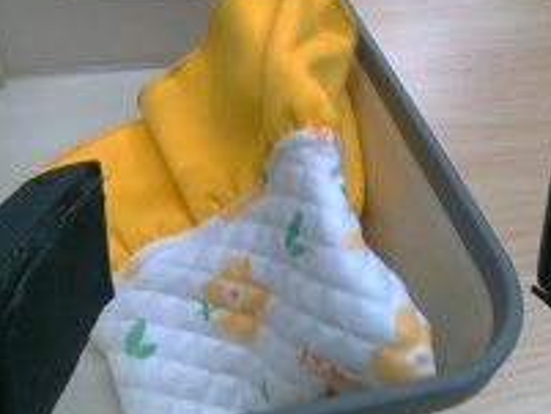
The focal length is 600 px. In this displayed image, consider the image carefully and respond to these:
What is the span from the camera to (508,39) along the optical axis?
0.44 metres

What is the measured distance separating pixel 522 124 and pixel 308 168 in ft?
0.77

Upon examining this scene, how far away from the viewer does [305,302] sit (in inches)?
7.58

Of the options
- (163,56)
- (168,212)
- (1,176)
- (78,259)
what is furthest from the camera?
(163,56)

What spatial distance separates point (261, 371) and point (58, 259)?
0.14 meters

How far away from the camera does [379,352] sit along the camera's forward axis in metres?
0.18

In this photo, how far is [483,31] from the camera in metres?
0.44

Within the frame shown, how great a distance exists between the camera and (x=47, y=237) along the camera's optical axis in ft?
0.25

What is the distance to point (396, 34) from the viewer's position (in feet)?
1.40

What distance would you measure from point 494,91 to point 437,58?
0.151ft

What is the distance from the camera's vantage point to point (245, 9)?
9.06 inches

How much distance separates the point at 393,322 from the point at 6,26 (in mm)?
261

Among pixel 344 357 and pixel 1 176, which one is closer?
pixel 344 357

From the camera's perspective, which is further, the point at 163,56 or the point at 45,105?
the point at 163,56

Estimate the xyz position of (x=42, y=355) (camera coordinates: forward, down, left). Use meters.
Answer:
(0.074, 0.018, 0.029)

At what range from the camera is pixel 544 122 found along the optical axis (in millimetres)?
382

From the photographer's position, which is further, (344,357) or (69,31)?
(69,31)

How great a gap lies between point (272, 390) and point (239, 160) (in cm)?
9.0

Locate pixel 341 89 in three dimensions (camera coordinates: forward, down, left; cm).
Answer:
(24.5, -4.9, -2.7)

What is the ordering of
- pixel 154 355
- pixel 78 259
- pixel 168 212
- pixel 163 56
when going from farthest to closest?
1. pixel 163 56
2. pixel 168 212
3. pixel 154 355
4. pixel 78 259

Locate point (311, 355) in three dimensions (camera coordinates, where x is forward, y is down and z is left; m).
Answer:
(0.190, 0.046, -0.011)

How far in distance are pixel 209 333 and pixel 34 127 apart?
6.62 inches

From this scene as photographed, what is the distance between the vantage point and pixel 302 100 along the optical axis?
205 mm
